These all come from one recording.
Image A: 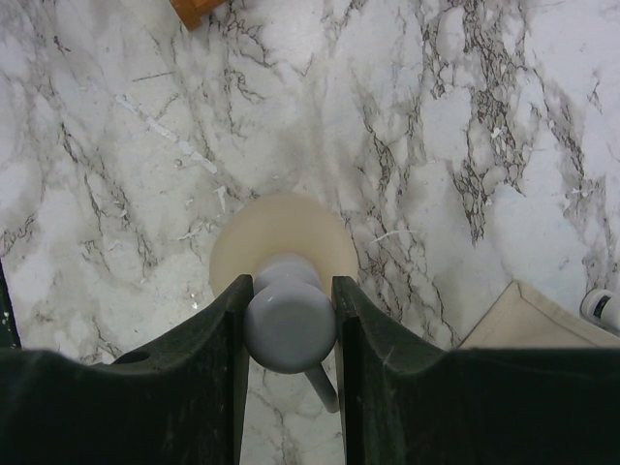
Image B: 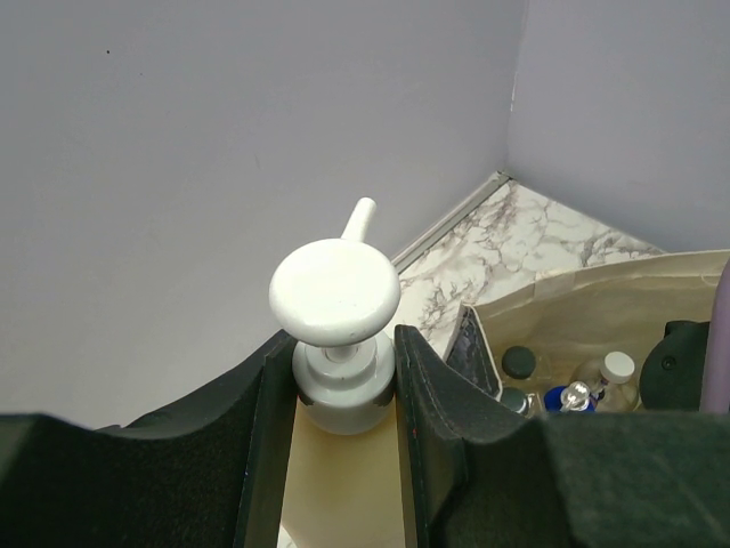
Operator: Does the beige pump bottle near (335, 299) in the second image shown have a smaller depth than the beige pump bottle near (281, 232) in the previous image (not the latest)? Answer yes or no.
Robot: yes
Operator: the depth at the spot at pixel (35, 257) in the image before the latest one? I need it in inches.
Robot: roughly 11.5 in
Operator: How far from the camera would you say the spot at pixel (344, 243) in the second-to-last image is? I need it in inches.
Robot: roughly 7.7 in
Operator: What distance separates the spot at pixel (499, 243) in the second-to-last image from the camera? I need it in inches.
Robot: roughly 12.5 in
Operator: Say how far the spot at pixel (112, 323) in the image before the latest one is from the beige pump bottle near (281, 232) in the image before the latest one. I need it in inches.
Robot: roughly 8.1 in
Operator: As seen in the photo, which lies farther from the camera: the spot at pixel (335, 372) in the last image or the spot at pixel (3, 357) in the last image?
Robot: the spot at pixel (3, 357) in the last image
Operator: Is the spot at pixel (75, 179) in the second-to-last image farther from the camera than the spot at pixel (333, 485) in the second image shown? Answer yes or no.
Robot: yes
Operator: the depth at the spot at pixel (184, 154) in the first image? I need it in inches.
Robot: roughly 11.4 in
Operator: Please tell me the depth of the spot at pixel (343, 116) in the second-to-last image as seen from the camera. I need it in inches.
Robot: roughly 11.6 in
